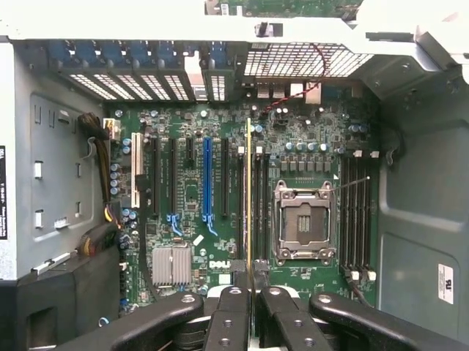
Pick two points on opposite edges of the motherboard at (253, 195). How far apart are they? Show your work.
True size ≈ 31.7 cm
Endpoints: (112, 197), (376, 195)
Size in the image = √((376 - 112)² + (197 - 195)²) = 264 px
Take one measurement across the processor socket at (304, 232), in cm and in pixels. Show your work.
True size ≈ 8.4 cm
Endpoints: (304, 189), (304, 259)
Size in the image = 259 - 189 = 70 px
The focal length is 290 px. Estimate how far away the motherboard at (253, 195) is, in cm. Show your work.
Depth = focal length · true size / size in the image = 290 · 31.7 / 264 = 34.8 cm
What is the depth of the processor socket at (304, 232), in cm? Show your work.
Depth = focal length · true size / size in the image = 290 · 8.4 / 70 = 34.8 cm
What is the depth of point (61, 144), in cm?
25.2
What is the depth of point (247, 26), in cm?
19.2
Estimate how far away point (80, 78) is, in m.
0.25
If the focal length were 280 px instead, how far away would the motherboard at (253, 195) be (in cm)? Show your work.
Depth = focal length · true size / size in the image = 280 · 31.7 / 264 = 33.6 cm
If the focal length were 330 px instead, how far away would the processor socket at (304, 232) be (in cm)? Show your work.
Depth = focal length · true size / size in the image = 330 · 8.4 / 70 = 39.6 cm
